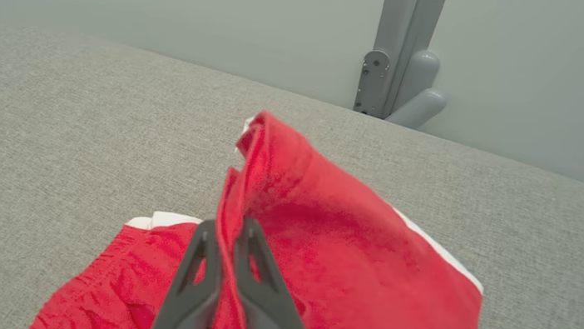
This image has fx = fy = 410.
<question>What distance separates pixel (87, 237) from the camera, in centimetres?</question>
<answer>Roughly 24.7 centimetres from the viewpoint.</answer>
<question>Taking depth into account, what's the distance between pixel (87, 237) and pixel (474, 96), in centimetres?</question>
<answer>About 55.4 centimetres apart.</answer>
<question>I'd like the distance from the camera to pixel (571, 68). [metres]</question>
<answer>Around 0.553 metres.</answer>
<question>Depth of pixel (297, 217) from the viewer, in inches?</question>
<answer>About 5.2 inches from the camera.</answer>
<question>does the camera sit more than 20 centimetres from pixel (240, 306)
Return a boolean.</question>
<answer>False</answer>
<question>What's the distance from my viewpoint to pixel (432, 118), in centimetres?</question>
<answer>Around 67.7 centimetres.</answer>
